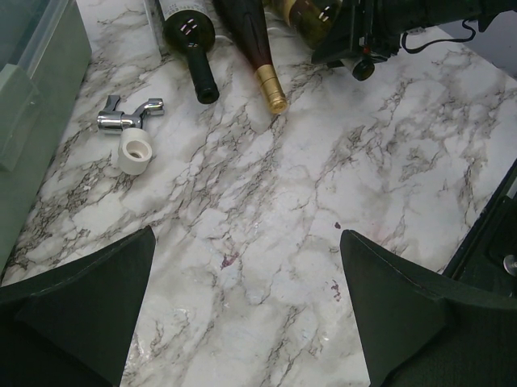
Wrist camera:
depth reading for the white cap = 375 mm
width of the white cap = 37 mm
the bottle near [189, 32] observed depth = 420 mm
